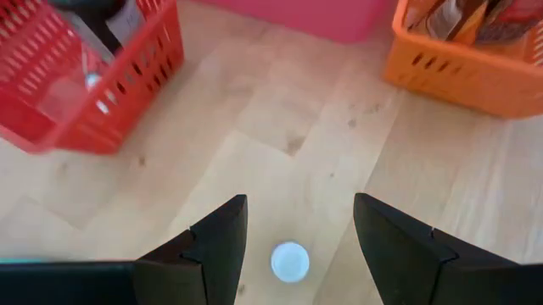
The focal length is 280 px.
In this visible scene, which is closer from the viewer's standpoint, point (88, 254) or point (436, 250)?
point (436, 250)

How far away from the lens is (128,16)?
5.62 inches

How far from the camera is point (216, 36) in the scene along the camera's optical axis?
0.205 metres

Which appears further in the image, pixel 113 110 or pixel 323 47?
pixel 323 47

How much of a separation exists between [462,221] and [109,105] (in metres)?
0.213

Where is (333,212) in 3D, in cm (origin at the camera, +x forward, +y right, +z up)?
(16.3, 3.6, -3.4)

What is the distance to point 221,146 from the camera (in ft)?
0.584

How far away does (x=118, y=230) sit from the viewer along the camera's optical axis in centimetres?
16.3

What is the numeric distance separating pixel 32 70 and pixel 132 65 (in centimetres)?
10.7

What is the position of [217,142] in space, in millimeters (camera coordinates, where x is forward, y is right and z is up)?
(179, -36, 8)

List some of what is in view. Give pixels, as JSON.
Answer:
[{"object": "small white cap", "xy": [289, 260]}]

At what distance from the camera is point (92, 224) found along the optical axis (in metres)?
0.164

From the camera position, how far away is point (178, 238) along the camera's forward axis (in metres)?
0.070

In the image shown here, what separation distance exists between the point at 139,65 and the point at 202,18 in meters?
0.079

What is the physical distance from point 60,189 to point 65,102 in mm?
63

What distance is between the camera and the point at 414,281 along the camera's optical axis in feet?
0.222

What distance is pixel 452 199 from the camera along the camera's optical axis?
164 millimetres
